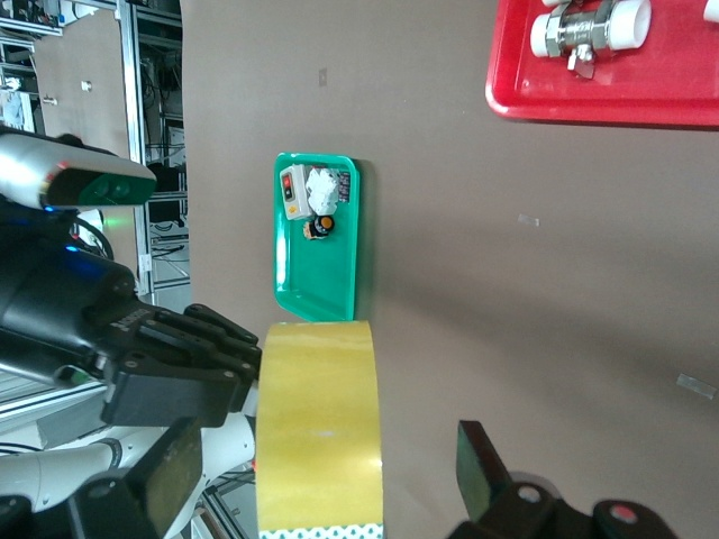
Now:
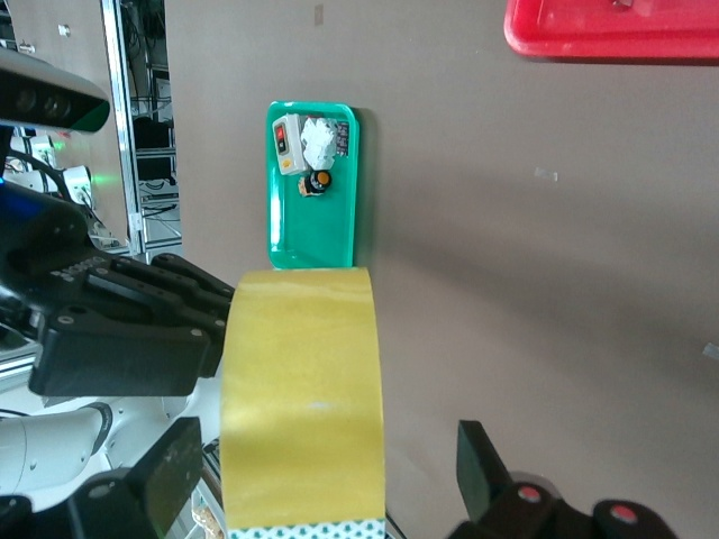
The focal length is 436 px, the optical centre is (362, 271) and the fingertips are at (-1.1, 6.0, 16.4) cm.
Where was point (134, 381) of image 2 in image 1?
[180, 413]
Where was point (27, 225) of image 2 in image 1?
[95, 285]
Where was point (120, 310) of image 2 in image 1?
[167, 355]
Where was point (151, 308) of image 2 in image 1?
[189, 352]
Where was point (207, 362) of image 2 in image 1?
[236, 398]
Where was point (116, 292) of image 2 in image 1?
[162, 340]
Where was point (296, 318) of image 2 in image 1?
[313, 363]
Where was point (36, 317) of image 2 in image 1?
[102, 361]
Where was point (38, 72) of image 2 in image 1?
[110, 166]
